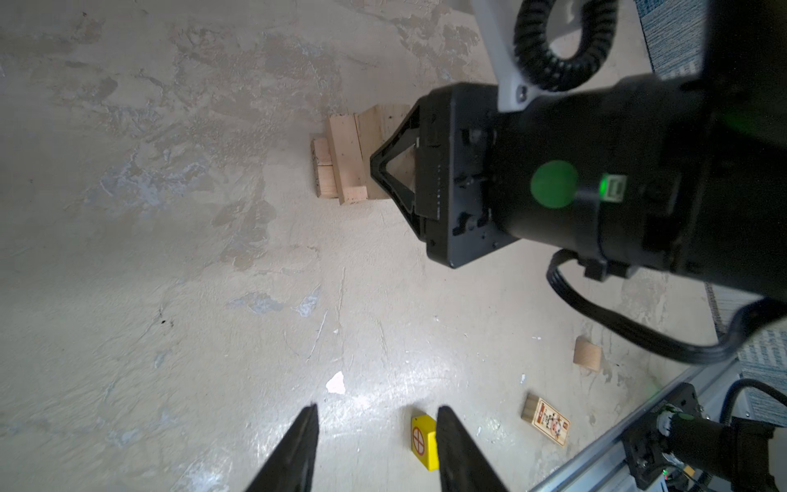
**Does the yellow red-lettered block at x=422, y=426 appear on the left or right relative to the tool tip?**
Right.

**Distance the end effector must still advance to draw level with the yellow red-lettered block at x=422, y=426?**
9.0 cm.

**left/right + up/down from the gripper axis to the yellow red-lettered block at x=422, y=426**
Right by 4.2 cm, down by 16.8 cm.

